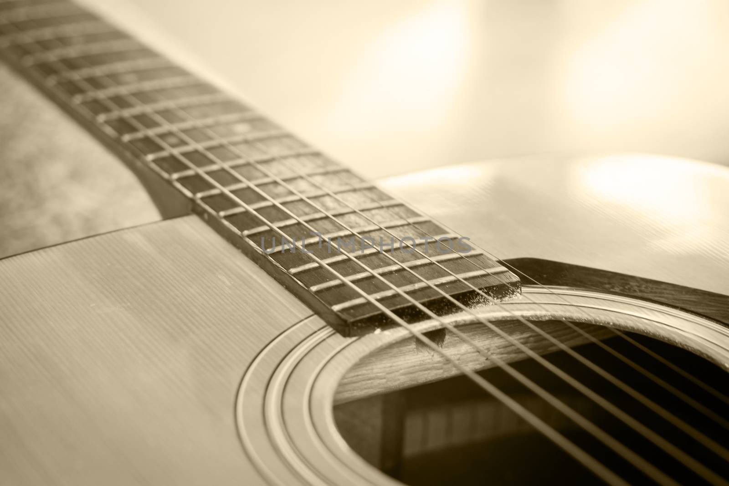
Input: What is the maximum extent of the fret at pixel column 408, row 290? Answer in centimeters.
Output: 5.2 centimeters
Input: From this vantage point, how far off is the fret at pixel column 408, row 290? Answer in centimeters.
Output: 33.4 centimeters
